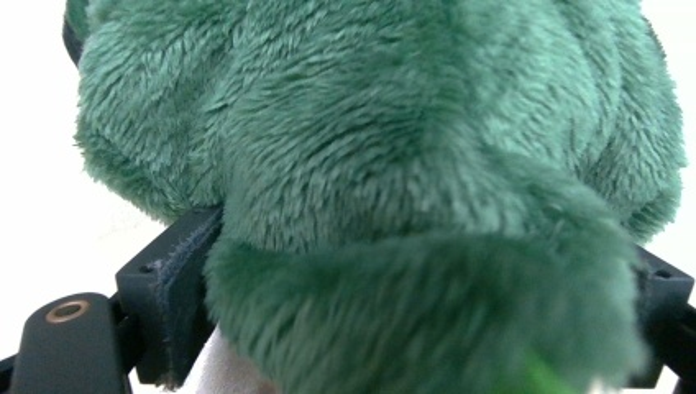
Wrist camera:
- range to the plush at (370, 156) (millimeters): 72
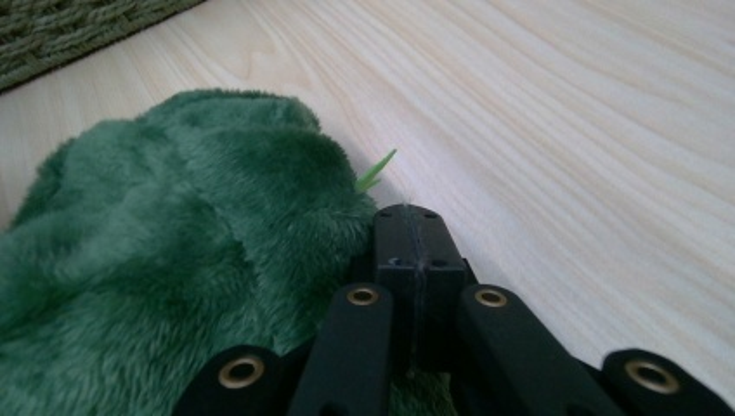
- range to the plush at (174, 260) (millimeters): 80
